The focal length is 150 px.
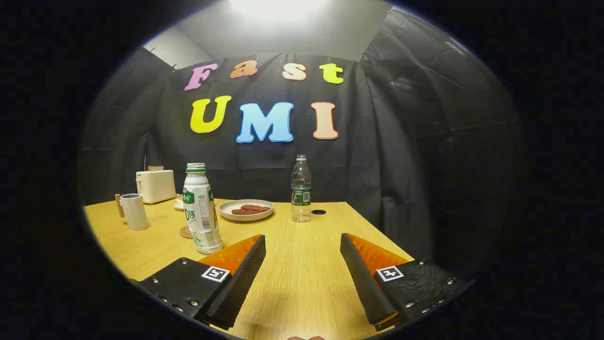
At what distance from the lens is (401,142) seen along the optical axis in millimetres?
766

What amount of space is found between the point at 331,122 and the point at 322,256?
34.32 inches

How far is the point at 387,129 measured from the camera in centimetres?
82.8

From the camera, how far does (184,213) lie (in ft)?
1.379

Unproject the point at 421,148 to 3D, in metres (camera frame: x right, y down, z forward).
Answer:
(0.616, -0.170, 0.652)

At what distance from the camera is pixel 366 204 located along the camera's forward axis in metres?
0.863

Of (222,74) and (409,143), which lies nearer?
(409,143)

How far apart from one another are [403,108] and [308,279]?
3.392 feet

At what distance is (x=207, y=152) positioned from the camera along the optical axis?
83.7 cm

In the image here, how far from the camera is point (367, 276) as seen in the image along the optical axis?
0.223 ft

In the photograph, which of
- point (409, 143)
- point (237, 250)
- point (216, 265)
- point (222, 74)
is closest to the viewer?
point (216, 265)

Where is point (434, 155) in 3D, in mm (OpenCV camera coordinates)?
(640, -120, 568)

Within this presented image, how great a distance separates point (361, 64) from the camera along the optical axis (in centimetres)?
91.8

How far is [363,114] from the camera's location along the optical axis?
0.901 meters

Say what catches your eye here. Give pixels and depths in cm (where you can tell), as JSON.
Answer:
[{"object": "worktop", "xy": [302, 264], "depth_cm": 23.2}, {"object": "juice bottle", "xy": [202, 210], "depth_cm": 21.6}, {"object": "coaster", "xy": [186, 232], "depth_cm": 28.7}, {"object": "cup", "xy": [135, 211]}]

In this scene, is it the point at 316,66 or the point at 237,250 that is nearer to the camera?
the point at 237,250

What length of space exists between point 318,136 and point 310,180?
532 mm

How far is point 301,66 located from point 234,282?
130.0cm
